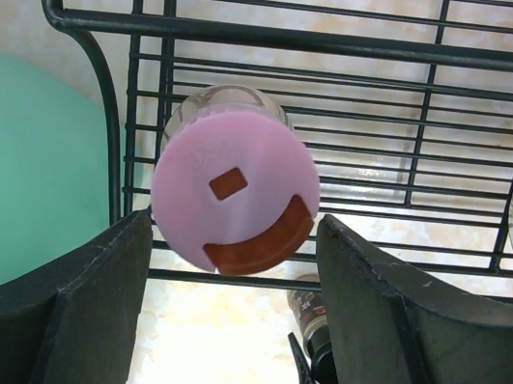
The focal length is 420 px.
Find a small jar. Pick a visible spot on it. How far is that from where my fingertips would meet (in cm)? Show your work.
Where the fingertips would meet: at (229, 225), depth ≈ 14.9 cm
Small jar: at (236, 180), depth ≈ 11.5 cm
Ahead = object depth − fingertip depth = 11.5 − 14.9 = -3.4 cm
Right of the fingertips ≈ 0.2 cm
Down from the fingertips ≈ -1.7 cm
Total distance = √(ahead² + right² + down²) = √((-3.4)² + 0.2² + (-1.7)²) = 3.8 cm
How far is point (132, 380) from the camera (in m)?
0.422
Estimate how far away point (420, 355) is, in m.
0.067
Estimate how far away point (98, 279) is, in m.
0.092
